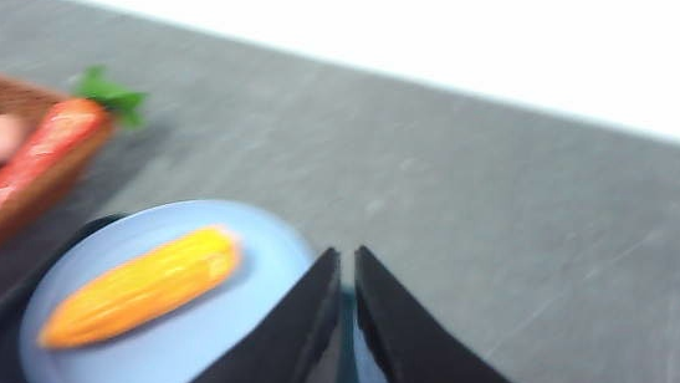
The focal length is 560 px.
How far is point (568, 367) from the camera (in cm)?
42.5
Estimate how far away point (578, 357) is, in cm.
43.4
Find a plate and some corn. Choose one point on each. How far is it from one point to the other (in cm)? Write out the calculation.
Plate: at (123, 362), depth ≈ 38.6 cm
Corn: at (142, 286), depth ≈ 39.2 cm
Offset across the image ≈ 5.1 cm
Depth offset = 39.2 - 38.6 = 0.6 cm
Straight-line distance = √(offset across the image² + depth offset²) = √(5.1² + 0.6²) = 5.1 cm
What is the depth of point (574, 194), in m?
0.599
